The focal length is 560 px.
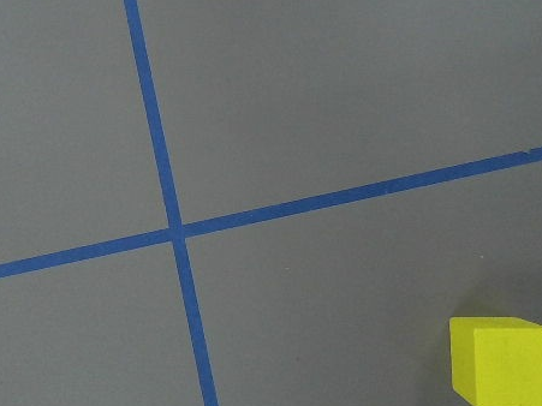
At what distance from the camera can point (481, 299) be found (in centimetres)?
42.0

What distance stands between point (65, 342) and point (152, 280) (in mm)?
79

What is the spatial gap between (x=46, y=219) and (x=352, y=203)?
232 millimetres

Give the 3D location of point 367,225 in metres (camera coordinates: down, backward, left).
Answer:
(0.016, -0.421, -0.071)

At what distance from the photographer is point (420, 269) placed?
0.421 meters

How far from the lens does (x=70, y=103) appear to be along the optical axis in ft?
1.382

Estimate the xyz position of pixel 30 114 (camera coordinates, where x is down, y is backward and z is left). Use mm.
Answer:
(-68, -421, 186)

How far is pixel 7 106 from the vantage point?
42.1 centimetres

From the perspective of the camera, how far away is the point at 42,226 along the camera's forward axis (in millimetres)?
418

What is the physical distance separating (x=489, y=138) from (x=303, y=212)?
15.0cm

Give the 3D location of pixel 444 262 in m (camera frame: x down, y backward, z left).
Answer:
(0.044, -0.421, -0.127)

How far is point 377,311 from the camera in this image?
41.9 centimetres

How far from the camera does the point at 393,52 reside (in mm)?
426

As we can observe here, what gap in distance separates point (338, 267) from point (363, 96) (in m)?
0.130

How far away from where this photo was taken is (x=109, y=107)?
0.422m

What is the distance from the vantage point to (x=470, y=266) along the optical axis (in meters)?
0.421

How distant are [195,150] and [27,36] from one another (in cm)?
16.1

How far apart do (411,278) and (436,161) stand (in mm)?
89
